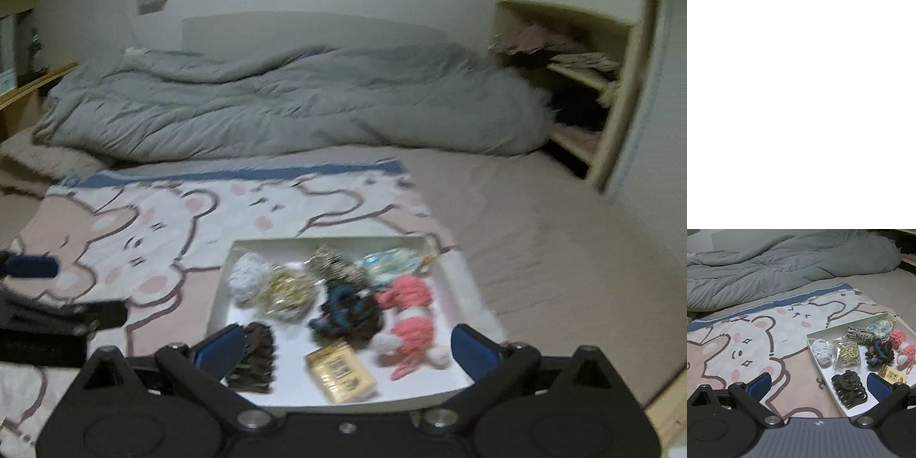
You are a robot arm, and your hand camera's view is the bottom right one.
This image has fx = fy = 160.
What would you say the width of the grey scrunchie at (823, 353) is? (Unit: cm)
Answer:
5 centimetres
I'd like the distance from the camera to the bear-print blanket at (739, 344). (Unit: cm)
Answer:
48 centimetres
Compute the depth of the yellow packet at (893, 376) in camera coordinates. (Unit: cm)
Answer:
35 centimetres
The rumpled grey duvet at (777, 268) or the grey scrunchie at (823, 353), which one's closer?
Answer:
The grey scrunchie
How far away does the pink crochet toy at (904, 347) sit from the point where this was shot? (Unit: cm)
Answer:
39 centimetres
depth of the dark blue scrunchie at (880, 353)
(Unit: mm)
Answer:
383 millimetres
